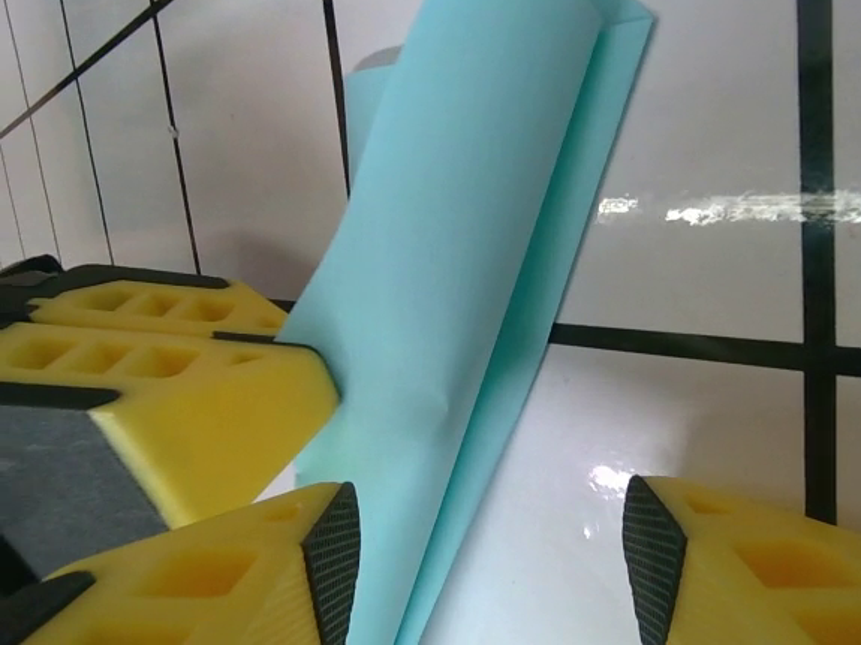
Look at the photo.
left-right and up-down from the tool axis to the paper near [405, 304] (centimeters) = left by 1.5 / up by 2.3
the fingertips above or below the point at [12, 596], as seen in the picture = above
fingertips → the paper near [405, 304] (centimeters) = 3.8
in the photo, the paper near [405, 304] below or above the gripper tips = above
